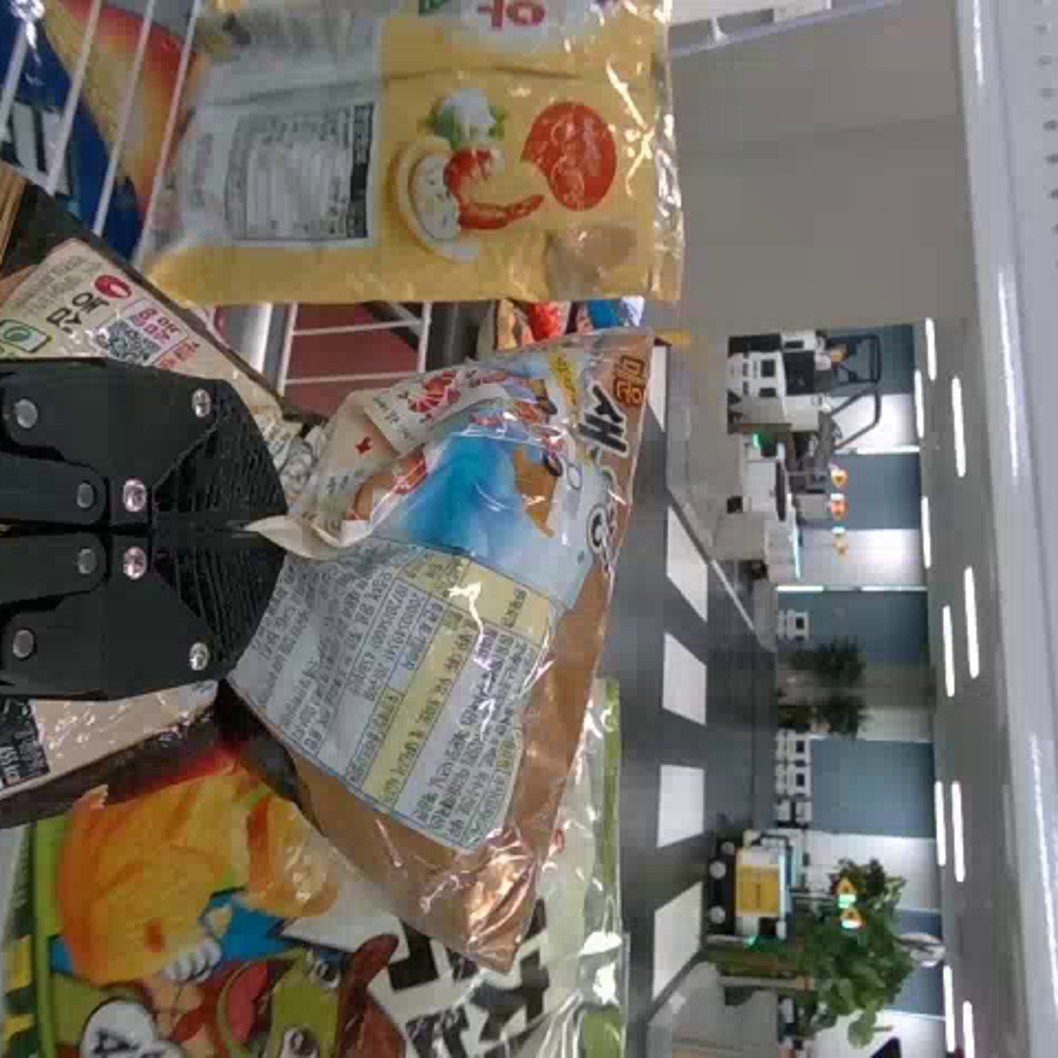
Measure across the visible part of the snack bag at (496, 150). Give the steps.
Physical span: about 21.0 cm
Endpoints: (176, 152), (670, 149)
Span in pixels = sqrt((670 - 176)^2 + (152 - 149)^2) = 494 px
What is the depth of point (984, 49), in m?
0.37
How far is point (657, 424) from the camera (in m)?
5.40
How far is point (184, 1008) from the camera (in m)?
0.29
